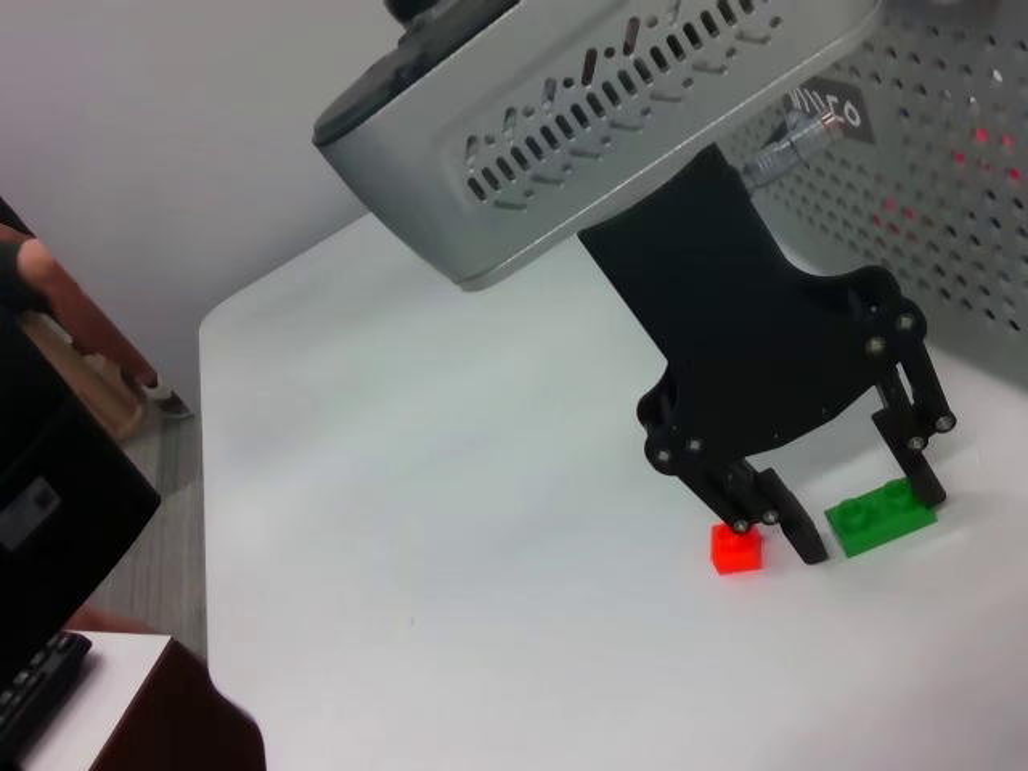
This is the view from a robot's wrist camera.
<question>Hey, how wide's the red block at (739, 546)?
a: 1.7 centimeters
b: 2.9 centimeters</question>
<answer>a</answer>
<question>What is the Euclidean distance between the red block at (739, 546) and the green block at (877, 514)?
a: 4.6 centimeters
b: 12.4 centimeters
c: 2.8 centimeters
d: 7.6 centimeters</question>
<answer>a</answer>
